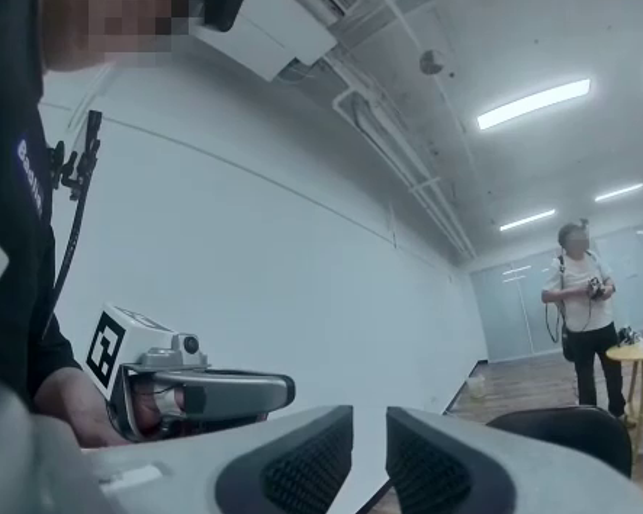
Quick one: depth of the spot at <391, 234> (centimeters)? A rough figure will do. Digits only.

231

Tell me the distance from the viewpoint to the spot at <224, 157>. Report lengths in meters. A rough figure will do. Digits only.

1.17

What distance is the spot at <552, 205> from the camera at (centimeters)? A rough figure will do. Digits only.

340

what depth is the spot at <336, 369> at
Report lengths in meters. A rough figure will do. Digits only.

1.18

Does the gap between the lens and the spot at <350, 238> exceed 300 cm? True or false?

False

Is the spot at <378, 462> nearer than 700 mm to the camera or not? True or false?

False

